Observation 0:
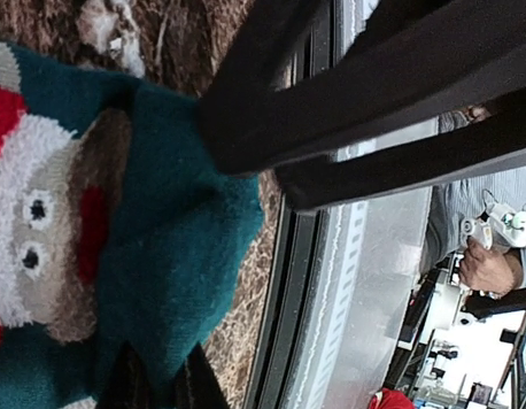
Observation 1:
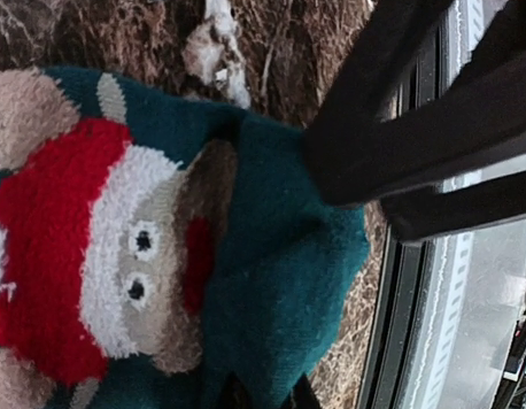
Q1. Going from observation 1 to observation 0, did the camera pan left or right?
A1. Right

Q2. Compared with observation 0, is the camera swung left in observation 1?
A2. Yes

